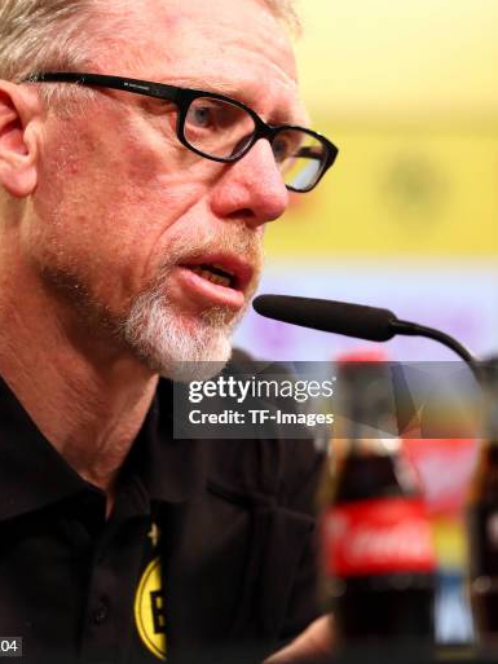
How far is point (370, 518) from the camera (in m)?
1.85
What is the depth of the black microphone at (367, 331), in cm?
190.0
